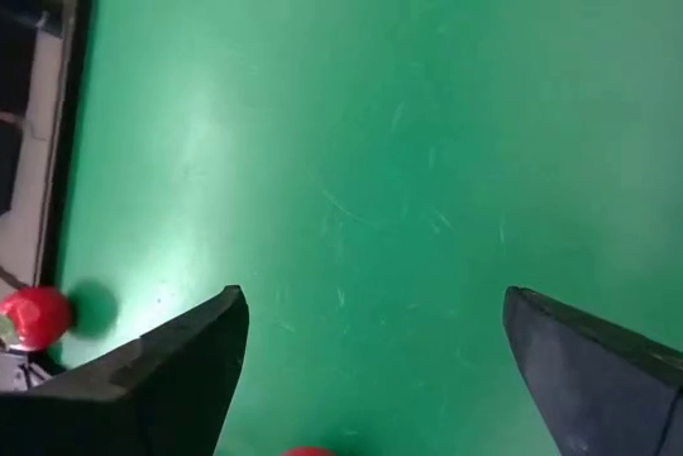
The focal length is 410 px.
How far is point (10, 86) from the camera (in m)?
2.34
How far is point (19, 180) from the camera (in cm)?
248.0
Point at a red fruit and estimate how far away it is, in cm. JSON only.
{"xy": [36, 308], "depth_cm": 43.9}
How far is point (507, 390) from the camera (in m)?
0.24
